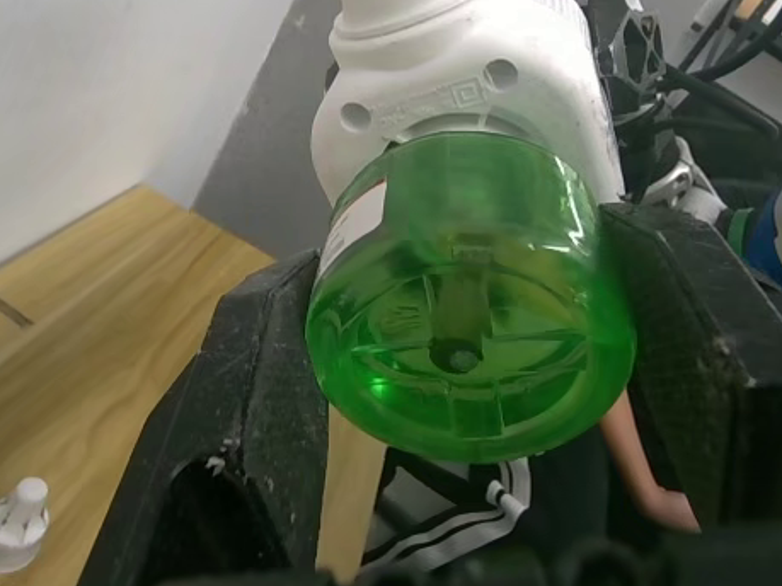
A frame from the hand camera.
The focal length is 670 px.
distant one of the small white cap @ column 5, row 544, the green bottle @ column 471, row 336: The small white cap
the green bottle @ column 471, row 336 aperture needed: 4.2 centimetres
